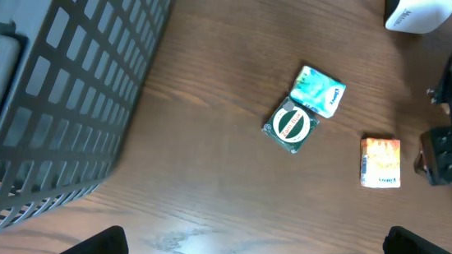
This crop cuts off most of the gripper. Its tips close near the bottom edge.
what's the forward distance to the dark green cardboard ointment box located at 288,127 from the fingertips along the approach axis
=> ~30.2 centimetres
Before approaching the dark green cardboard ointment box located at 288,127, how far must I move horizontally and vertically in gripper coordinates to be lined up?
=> 5.3 centimetres to the right and 7.7 centimetres down
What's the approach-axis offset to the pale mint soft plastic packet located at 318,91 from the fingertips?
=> ~32.7 centimetres
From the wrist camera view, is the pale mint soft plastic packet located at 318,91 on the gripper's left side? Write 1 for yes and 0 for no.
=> 0
